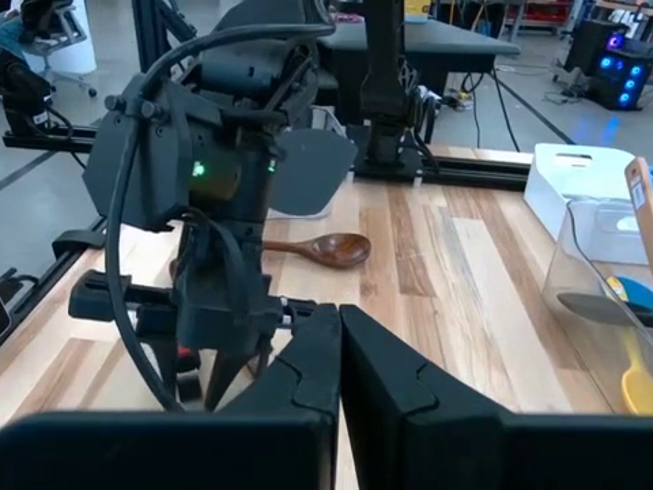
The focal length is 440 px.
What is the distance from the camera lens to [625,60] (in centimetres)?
432.3

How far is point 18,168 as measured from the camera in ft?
8.411

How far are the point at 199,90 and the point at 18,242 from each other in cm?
215.6

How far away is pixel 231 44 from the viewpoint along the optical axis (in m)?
0.269

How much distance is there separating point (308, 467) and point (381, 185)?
0.691 meters

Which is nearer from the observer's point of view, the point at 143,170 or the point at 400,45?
the point at 143,170

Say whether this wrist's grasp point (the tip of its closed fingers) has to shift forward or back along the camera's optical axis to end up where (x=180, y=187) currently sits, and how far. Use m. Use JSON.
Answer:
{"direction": "forward", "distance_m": 0.110}

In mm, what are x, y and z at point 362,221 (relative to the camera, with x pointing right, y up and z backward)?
(48, 32, -610)

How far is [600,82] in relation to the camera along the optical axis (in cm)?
458.8

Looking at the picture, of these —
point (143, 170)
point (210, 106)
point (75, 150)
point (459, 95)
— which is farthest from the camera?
point (459, 95)

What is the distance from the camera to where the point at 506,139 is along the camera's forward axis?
11.559 ft

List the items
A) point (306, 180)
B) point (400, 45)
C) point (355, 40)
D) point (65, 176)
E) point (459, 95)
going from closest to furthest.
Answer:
1. point (306, 180)
2. point (400, 45)
3. point (355, 40)
4. point (65, 176)
5. point (459, 95)

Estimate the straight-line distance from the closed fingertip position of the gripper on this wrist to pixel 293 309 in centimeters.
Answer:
22.7

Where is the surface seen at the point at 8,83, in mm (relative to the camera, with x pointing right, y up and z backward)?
(-500, 254, -661)

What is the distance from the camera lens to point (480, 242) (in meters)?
0.591

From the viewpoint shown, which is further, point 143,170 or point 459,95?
point 459,95

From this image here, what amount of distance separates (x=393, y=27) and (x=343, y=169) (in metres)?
0.180

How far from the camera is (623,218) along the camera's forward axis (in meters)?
0.535

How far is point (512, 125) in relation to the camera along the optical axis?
3827mm

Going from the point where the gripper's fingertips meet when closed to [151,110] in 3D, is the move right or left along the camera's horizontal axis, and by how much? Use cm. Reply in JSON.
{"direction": "left", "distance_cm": 9.1}

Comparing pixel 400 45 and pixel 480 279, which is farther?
pixel 400 45

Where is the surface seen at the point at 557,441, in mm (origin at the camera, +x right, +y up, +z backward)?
(18, -16, -36)

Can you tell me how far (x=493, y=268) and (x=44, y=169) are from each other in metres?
2.865

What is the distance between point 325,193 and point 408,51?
705 mm

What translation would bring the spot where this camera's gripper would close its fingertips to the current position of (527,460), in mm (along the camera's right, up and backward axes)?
(13, 2, 73)

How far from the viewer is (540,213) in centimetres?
65.3

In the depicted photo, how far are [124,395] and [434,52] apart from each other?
0.992 meters
